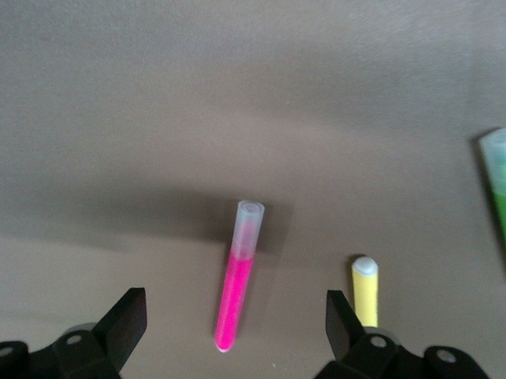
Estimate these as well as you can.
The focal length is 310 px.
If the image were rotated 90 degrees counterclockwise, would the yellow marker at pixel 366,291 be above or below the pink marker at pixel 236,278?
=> above
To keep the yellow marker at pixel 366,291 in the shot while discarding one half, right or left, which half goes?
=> left
